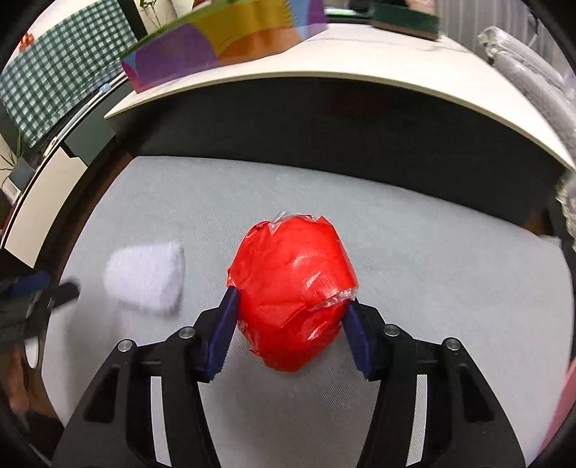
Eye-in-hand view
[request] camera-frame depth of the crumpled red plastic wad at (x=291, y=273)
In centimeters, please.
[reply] 9.5 cm
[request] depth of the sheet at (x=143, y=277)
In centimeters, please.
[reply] 18.4 cm
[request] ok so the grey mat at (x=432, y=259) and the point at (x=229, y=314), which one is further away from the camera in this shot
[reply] the grey mat at (x=432, y=259)
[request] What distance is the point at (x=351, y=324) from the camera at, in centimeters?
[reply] 8.7 cm
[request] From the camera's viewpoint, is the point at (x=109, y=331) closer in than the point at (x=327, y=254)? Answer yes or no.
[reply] no
